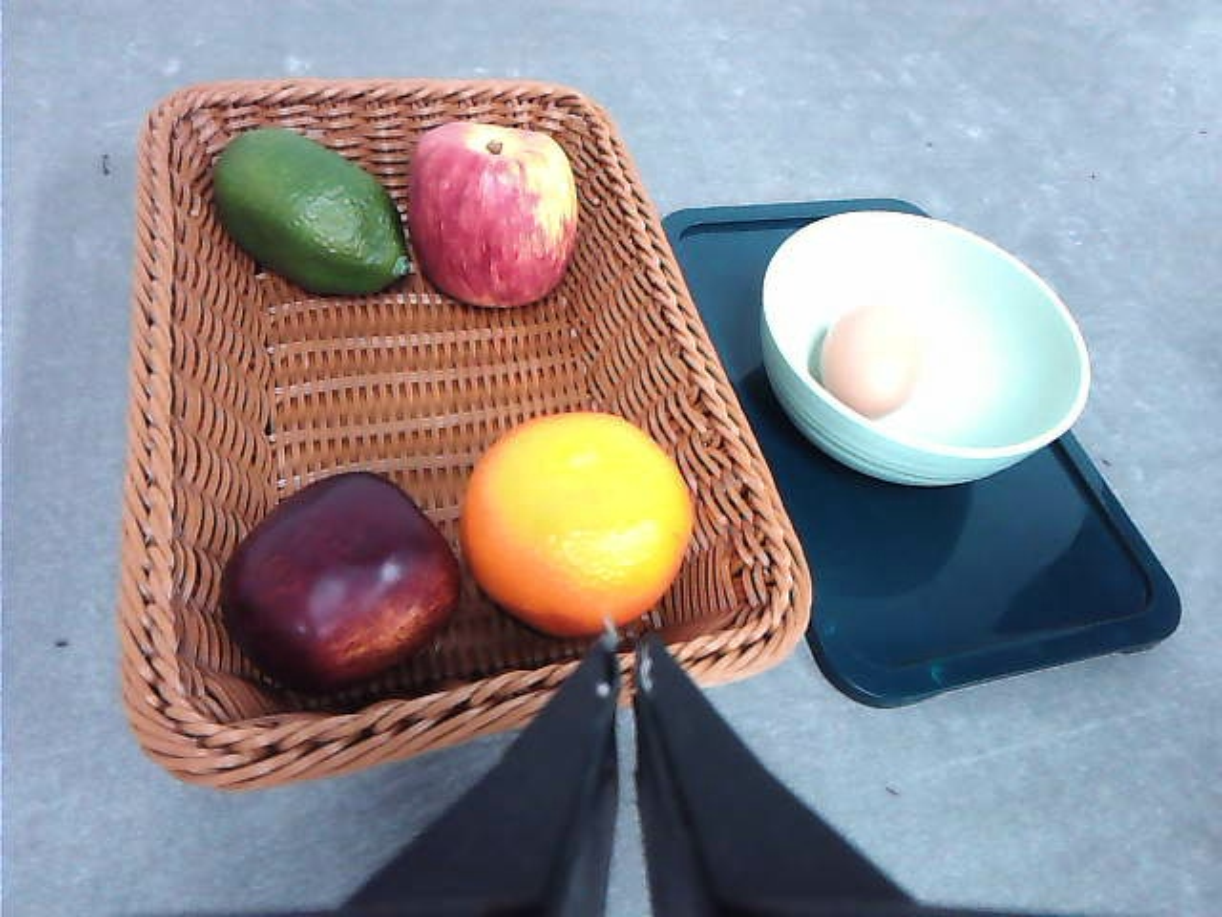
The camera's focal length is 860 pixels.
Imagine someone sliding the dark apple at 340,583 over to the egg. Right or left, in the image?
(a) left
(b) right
(b)
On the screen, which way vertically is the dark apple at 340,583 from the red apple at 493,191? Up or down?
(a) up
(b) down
(b)
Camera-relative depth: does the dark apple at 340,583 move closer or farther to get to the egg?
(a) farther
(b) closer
(a)
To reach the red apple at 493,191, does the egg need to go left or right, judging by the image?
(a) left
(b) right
(a)
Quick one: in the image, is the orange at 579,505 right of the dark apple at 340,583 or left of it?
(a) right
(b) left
(a)
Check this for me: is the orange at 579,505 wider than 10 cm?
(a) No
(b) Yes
(a)
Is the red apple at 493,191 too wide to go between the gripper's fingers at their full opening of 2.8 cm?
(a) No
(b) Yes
(b)
